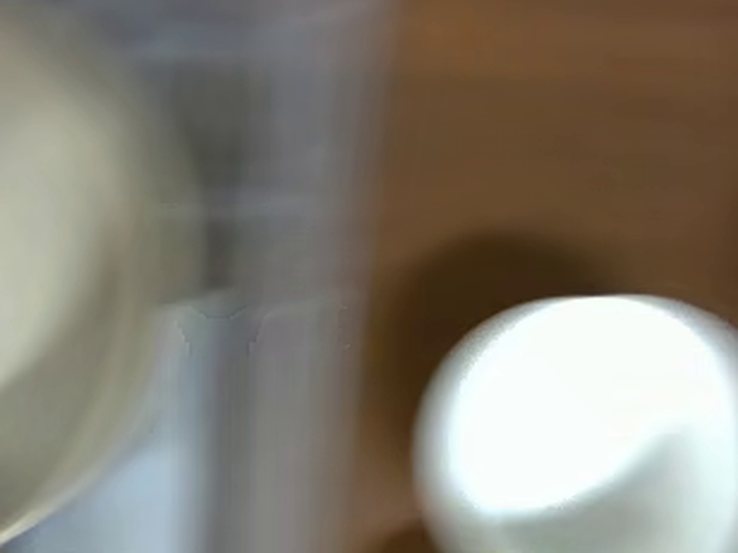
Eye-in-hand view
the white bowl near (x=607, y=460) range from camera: 33 cm.
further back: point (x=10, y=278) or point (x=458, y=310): Point (x=458, y=310).
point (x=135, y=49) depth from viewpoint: 35 cm.
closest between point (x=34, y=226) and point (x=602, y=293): Point (x=34, y=226).
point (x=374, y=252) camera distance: 34 cm.
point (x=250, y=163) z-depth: 35 cm.
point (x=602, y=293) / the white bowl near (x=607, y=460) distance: 7 cm.
